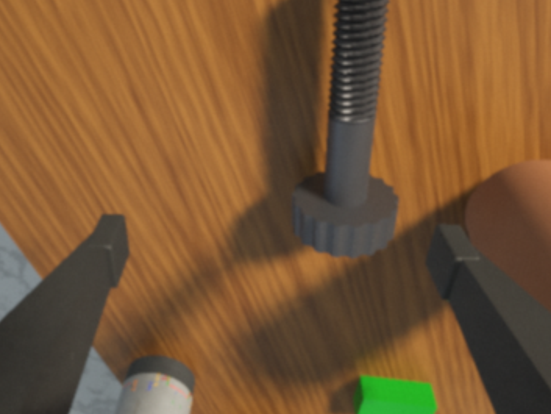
the bolt @ (351, 119) → the bottle @ (150, 413) length (metres): 0.225
the bolt @ (351, 119) compared to the bottle @ (150, 413), nearer: bolt
the block @ (394, 402) depth (metres): 0.323
